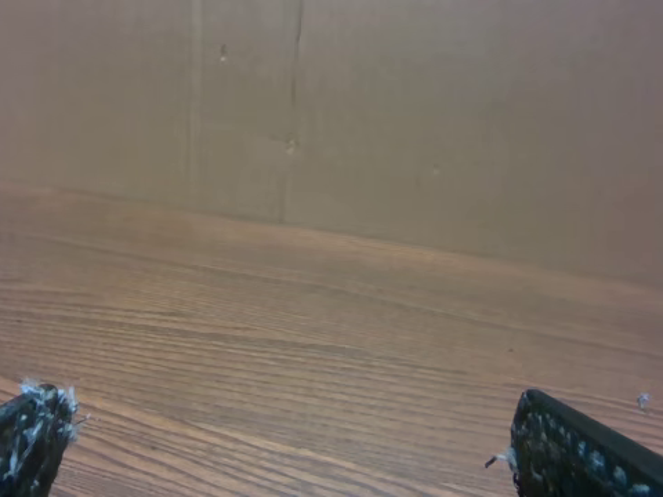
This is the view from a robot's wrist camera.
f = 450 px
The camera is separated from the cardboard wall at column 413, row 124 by 574 millimetres.
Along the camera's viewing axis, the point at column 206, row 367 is 364 millimetres out.
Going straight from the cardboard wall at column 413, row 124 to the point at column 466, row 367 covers 312 millimetres.
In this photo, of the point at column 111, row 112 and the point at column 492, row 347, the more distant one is the point at column 111, row 112.
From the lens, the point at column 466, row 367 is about 404 millimetres away.
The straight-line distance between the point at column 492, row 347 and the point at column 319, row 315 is 167 millimetres.
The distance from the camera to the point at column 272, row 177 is 627 millimetres.
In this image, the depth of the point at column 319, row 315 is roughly 451 millimetres.
